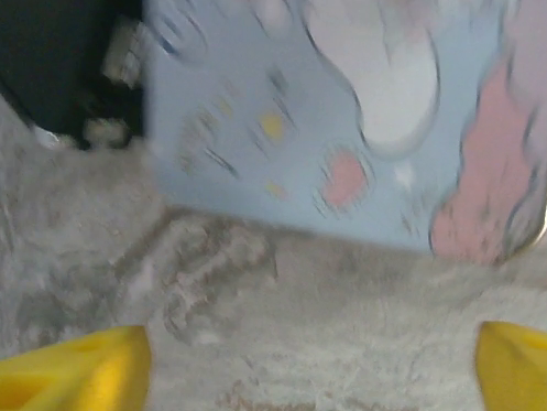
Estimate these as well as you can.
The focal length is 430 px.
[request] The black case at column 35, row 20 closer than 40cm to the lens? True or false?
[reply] True.
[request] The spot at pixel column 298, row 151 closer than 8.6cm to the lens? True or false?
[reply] False.
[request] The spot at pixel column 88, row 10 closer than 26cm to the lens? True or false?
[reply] True.
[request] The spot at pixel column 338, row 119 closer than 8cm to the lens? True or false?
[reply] False.
